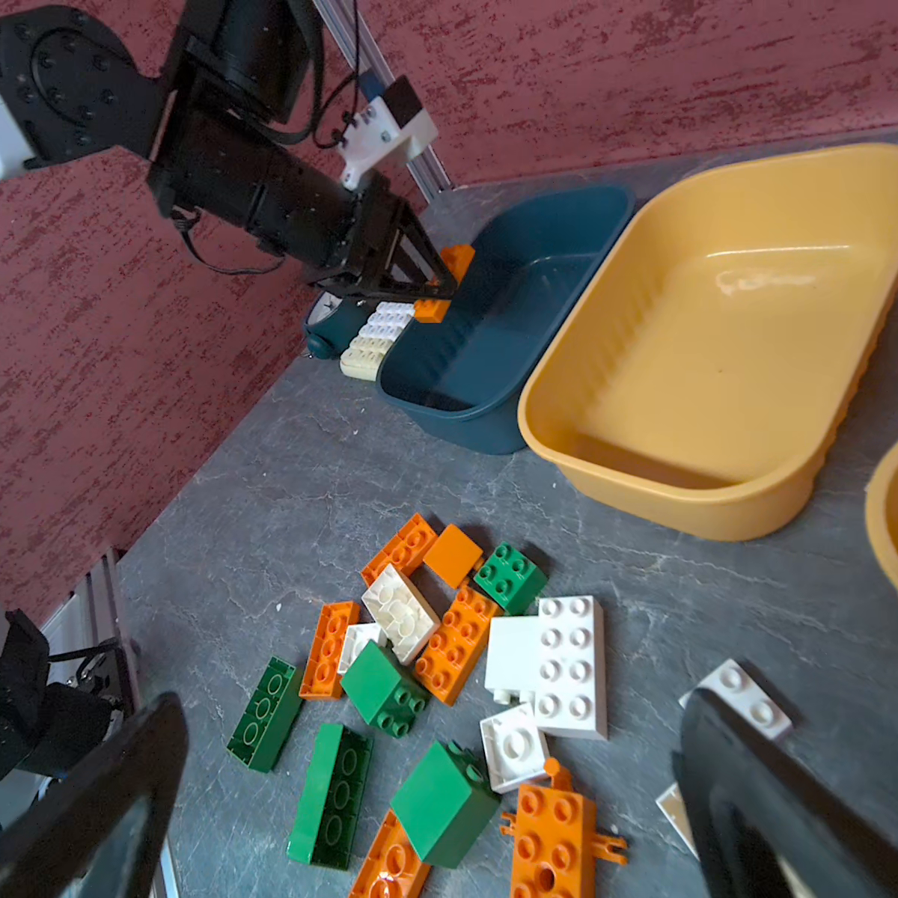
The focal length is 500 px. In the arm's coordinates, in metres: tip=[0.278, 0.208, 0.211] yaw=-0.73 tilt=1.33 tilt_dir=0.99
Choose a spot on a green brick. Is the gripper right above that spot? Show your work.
Green brick: pixel (321, 840)
Going straight down, the gripper lands at: (677, 894)
Error right in the picture ≈ -0.177 m
Error up in the picture ≈ 0.030 m
Picture right, in the arm's axes = (cos(yaw), sin(yaw)) = (cos(-0.73), sin(-0.73)) = (0.745, -0.667)
Picture up, in the arm's axes = (-sin(yaw), cos(yaw)) = (0.667, 0.745)
Move = error right * picture right + error up * picture up = -0.177 * (0.745, -0.667) + 0.030 * (0.667, 0.745) = (-0.112, 0.140) m
Goal = tip + move = (0.278, 0.208) + (-0.112, 0.140) = (0.166, 0.348) m
Length of the move = sqrt((-0.112)^2 + 0.140^2) = 0.179 m
Lined up (within 0.02 m)? 0.179 >= 0.02, so no
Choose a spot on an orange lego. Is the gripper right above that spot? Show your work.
Orange lego: pixel (321, 671)
Going straight down, the gripper lands at: (677, 894)
Error right in the picture ≈ -0.205 m
Error up in the picture ≈ 0.128 m
Picture right, in the arm's axes = (cos(yaw), sin(yaw)) = (cos(-0.73), sin(-0.73)) = (0.745, -0.667)
Picture up, in the arm's axes = (-sin(yaw), cos(yaw)) = (0.667, 0.745)
Move = error right * picture right + error up * picture up = -0.205 * (0.745, -0.667) + 0.128 * (0.667, 0.745) = (-0.067, 0.232) m
Goal = tip + move = (0.278, 0.208) + (-0.067, 0.232) = (0.211, 0.440) m
Length of the move = sqrt((-0.067)^2 + 0.232^2) = 0.241 m
Lined up (within 0.02 m)? 0.241 >= 0.02, so no
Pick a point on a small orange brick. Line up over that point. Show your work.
Small orange brick: pixel (405, 550)
Going straight down, the gripper lands at: (677, 894)
Error right in the picture ≈ -0.131 m
Error up in the picture ≈ 0.198 m
Picture right, in the arm's axes = (cos(yaw), sin(yaw)) = (cos(-0.73), sin(-0.73)) = (0.745, -0.667)
Picture up, in the arm's axes = (-sin(yaw), cos(yaw)) = (0.667, 0.745)
Move = error right * picture right + error up * picture up = -0.131 * (0.745, -0.667) + 0.198 * (0.667, 0.745) = (0.034, 0.235) m
Goal = tip + move = (0.278, 0.208) + (0.034, 0.235) = (0.312, 0.443) m
Length of the move = sqrt(0.034^2 + 0.235^2) = 0.237 m
Lined up to begin with (within 0.02 m)? 0.237 >= 0.02, so no
